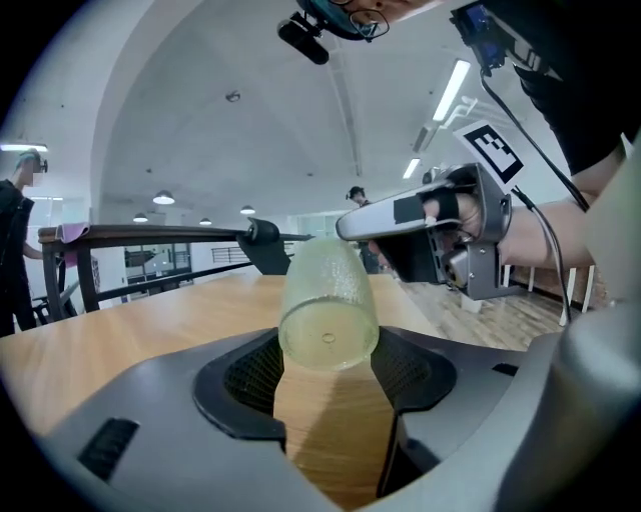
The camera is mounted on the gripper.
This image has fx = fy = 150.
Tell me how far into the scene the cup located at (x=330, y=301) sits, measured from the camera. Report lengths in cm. It's roughly 7.0 cm from the lens.
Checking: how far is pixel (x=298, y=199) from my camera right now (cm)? Somewhere near 528.1 cm.
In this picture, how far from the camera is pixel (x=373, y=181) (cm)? It's about 495.8 cm away.
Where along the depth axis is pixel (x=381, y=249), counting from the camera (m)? Around 0.150 m.
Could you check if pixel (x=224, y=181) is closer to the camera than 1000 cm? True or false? true
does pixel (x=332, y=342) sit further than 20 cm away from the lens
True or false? false
